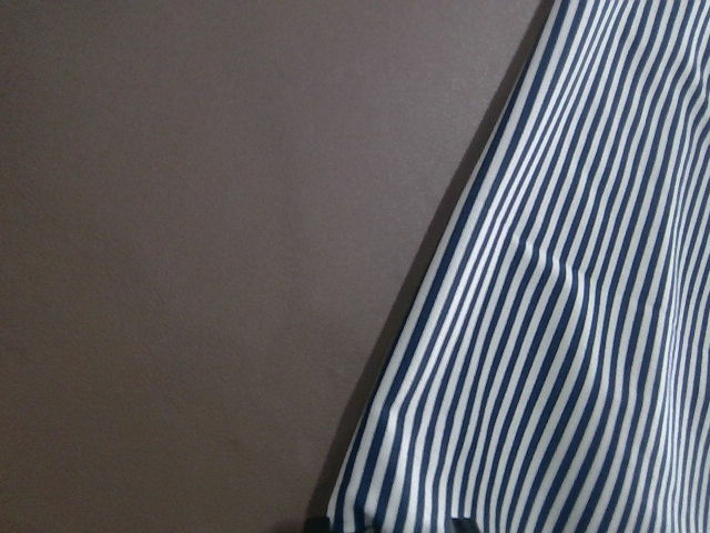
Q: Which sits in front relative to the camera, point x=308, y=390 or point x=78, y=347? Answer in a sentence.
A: Comparing point x=308, y=390 with point x=78, y=347, the nearer to the camera is point x=78, y=347.
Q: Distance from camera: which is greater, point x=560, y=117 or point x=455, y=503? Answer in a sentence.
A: As for point x=560, y=117 and point x=455, y=503, the farther away is point x=560, y=117.
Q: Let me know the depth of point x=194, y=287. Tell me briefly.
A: The scene depth at point x=194, y=287 is 14.9 centimeters.
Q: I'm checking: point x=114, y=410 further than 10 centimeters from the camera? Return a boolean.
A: True
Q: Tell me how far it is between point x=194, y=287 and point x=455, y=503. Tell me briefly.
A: The estimated distance from point x=455, y=503 to point x=194, y=287 is 10.5 centimeters.
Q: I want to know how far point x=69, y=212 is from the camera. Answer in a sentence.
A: From the viewpoint of this photo, point x=69, y=212 is 13.9 centimeters away.
